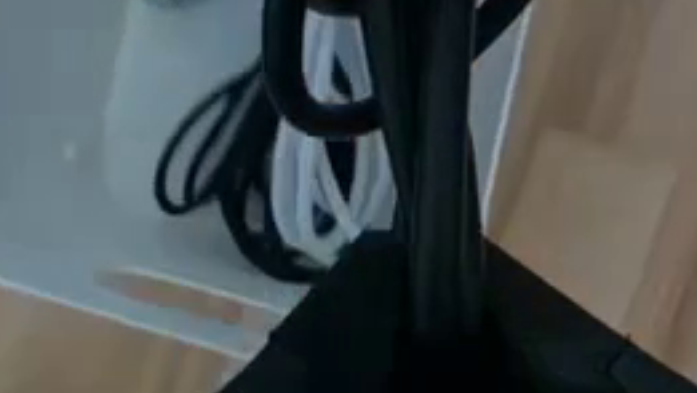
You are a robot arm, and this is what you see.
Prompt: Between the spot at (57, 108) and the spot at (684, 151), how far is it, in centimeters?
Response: That's roughly 19.1 centimeters.

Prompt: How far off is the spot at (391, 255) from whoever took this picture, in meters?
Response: Looks like 0.097 meters.

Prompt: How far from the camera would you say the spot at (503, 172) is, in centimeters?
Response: Close to 27.3 centimeters.

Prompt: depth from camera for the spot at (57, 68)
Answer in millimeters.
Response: Approximately 252 millimeters.

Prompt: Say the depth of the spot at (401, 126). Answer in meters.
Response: 0.098 meters or so.

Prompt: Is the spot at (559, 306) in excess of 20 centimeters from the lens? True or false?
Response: false

